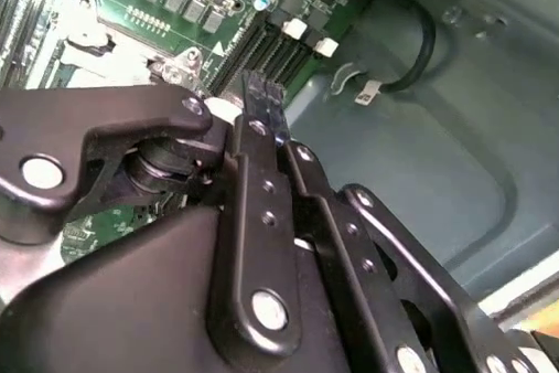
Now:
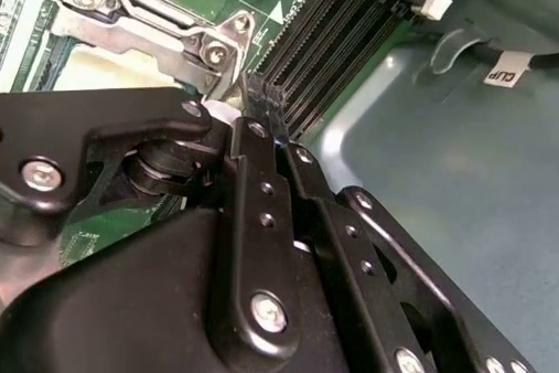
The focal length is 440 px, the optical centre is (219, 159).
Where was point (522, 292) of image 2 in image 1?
hidden
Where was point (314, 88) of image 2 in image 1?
hidden
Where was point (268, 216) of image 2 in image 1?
on the gripper
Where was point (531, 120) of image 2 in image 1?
[379, 128]
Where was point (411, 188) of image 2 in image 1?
hidden
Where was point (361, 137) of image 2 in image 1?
hidden
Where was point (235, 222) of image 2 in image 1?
on the gripper
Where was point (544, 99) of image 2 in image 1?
[386, 114]
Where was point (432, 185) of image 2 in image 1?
hidden
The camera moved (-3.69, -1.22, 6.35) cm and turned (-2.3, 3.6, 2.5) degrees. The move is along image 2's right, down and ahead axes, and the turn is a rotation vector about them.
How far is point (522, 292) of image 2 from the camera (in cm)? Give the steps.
Same point in image 1: hidden, so can't triangulate
Depth by eye ≈ 11.9 cm
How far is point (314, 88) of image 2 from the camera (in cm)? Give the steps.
Same point in image 1: hidden, so can't triangulate
Depth by eye ≈ 17.9 cm
